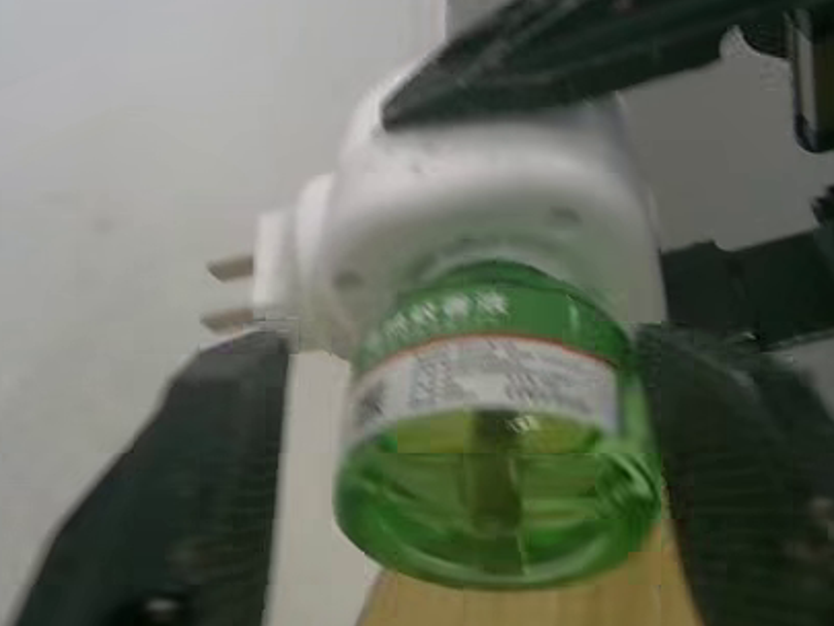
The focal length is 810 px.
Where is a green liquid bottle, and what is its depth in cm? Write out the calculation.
Position in the image: (517, 505)
Edges: (497, 262), (497, 587)
Span in the image = 587 - 262 = 325 px
Physical span ≈ 4.3 cm
Distance from the camera = focal length * physical span / span in the image = 810 * 4.3 / 325 = 10.7 cm
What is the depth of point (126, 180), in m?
0.243
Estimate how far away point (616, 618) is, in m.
0.409
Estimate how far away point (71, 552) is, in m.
0.064
